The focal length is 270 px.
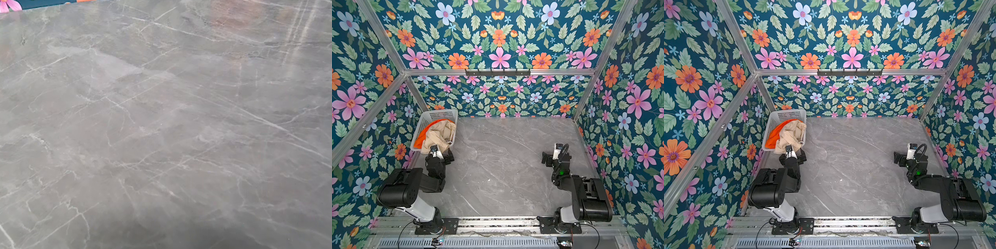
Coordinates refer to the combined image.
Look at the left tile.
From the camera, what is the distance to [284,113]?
244 millimetres

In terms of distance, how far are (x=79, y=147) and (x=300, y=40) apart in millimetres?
248

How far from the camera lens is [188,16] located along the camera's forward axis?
1.126 ft

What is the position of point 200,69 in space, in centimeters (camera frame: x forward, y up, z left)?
(28.0, 5.1, -3.2)

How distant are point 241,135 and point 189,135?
4.0 centimetres

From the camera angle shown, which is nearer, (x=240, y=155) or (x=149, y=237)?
(x=149, y=237)

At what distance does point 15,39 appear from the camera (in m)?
0.320

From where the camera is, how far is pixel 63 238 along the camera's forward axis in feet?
0.548

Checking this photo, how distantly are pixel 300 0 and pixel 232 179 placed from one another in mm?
258

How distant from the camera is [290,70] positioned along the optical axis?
28.0 cm

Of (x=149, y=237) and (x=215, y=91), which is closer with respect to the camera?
(x=149, y=237)

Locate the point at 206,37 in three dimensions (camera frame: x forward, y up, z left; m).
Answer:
(0.315, 0.090, -0.041)

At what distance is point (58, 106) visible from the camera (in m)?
0.245

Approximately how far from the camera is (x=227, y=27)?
328 millimetres

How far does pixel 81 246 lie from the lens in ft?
0.540

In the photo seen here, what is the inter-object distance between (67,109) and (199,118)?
12.1 cm

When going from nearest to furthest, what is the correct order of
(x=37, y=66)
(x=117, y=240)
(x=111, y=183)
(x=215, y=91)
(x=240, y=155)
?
1. (x=117, y=240)
2. (x=111, y=183)
3. (x=240, y=155)
4. (x=215, y=91)
5. (x=37, y=66)
